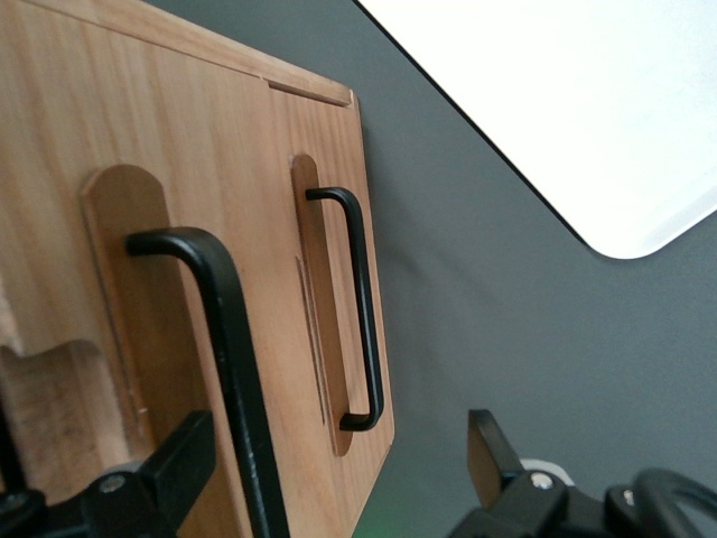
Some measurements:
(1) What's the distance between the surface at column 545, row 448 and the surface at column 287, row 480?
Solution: I get 27.5 centimeters.
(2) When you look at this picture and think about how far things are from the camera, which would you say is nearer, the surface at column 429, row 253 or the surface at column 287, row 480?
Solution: It's the surface at column 287, row 480.
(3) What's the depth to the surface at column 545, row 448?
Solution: The camera is 39.7 centimeters from the surface at column 545, row 448.
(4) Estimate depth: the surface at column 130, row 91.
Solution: 14.8 centimeters or so.
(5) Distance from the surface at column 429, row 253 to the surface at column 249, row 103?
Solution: Roughly 21.8 centimeters in a straight line.
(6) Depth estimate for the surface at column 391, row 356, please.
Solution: 42.8 centimeters or so.
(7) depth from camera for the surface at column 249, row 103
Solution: Depth: 22.0 centimeters.
